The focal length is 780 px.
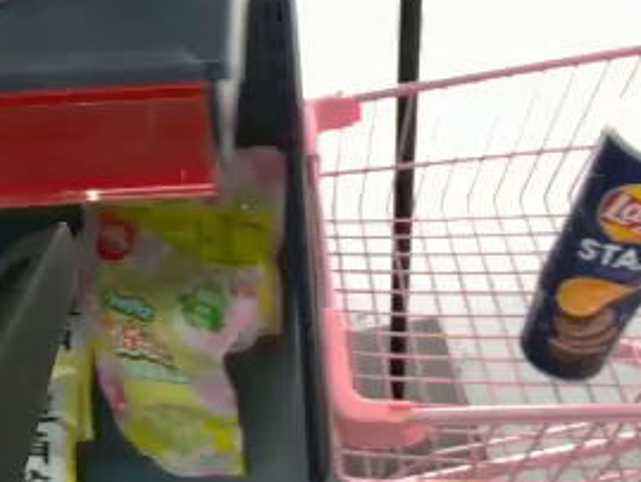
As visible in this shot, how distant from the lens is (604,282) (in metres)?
0.45

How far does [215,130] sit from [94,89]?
4.4cm

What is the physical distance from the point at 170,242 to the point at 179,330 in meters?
0.07

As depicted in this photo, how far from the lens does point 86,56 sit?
27.0 centimetres

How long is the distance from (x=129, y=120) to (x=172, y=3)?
1.89 inches

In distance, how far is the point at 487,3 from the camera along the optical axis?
2.08 m

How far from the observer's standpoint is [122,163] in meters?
0.28

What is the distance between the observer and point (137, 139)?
0.28 m

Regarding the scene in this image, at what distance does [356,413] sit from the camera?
1.272 feet

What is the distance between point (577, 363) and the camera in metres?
0.50

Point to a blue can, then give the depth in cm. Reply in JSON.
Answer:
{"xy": [618, 244], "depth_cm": 43.3}

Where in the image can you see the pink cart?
[506, 82]

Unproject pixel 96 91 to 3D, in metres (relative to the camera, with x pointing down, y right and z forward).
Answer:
(-0.051, -0.077, 0.270)

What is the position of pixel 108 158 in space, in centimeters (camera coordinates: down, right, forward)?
(-3.0, -7.7, 28.2)

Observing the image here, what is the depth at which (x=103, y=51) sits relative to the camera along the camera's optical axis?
272 mm

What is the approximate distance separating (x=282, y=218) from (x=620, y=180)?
0.24m
